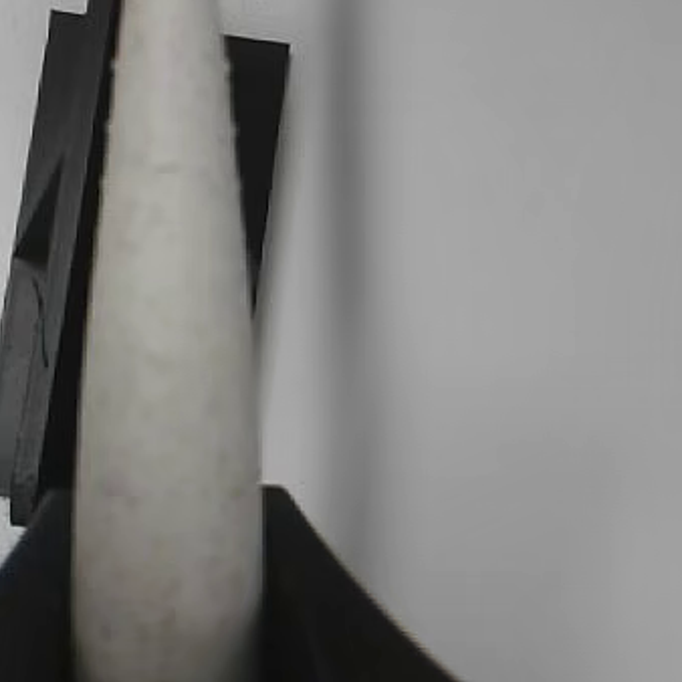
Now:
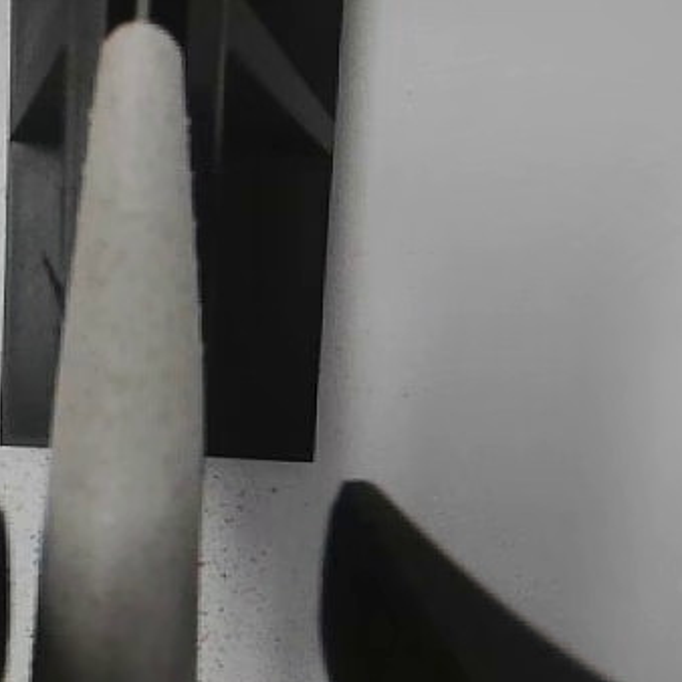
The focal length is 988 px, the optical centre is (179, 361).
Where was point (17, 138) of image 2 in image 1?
[18, 254]
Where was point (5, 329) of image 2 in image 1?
out of view
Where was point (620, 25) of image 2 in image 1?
[473, 220]
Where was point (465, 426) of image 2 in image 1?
[347, 513]
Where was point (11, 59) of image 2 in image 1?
[21, 199]
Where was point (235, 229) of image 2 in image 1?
hidden
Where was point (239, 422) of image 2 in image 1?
hidden
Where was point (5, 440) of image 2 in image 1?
out of view
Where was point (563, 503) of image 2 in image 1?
[424, 584]
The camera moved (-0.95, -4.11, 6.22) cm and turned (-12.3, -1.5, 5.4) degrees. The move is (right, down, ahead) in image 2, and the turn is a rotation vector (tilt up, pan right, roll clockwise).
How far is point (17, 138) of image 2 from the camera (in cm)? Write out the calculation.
In image 1: (18, 254)
Lens distortion: small
Without the rotation = (18, 254) rotated by (12.3, 1.5, -5.4) degrees = (18, 48)
Disparity in y = 48 − 138 = -90 px
Pixels from centre = 48 − 361 = -313 px
Depth = (focal length × move down − pixels from centre × move ahead) / disparity = (988 × (-4.11) − (-313) × 6.22) / (-90) = (-4060.68 − (-1946.86)) / (-90) = -2113.82 / (-90) = 23.5 cm
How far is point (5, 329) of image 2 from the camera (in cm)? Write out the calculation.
In image 1: out of view, so can't triangulate
Depth by eye ≈ 24.7 cm
